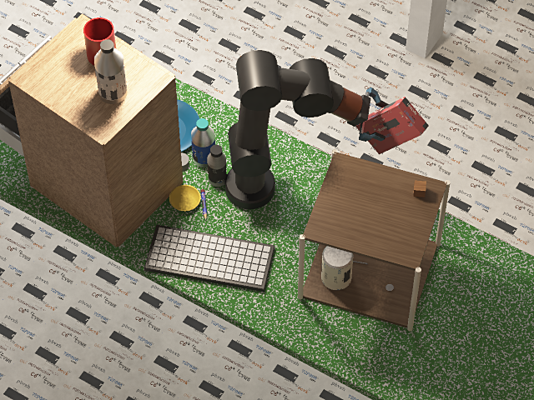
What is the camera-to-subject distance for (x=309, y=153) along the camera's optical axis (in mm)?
4464

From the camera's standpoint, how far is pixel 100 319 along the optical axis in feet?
16.344

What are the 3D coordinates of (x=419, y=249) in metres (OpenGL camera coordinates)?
(0.348, -0.113, -3.981)

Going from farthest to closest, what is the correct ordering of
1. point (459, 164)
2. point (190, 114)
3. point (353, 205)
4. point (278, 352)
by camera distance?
point (459, 164) → point (278, 352) → point (190, 114) → point (353, 205)

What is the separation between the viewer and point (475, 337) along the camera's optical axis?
417.3 centimetres

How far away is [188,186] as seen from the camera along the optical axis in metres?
4.389

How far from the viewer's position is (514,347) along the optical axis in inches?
163.67

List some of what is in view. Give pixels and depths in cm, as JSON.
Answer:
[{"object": "bowl", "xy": [184, 197], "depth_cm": 438.5}, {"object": "cube", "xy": [420, 188], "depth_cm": 403.9}]

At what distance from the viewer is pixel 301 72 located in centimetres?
408.4

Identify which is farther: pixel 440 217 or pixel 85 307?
pixel 85 307

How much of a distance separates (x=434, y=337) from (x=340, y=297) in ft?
0.814

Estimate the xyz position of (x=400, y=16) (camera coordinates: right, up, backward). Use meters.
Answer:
(0.429, 0.590, -5.586)

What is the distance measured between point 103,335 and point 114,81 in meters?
1.220

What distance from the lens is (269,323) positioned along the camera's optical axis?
419.3 cm

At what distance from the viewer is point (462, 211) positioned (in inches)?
203.99

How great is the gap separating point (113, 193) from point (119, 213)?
104mm

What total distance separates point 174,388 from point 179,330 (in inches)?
7.30

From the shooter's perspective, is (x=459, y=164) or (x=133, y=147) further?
(x=459, y=164)
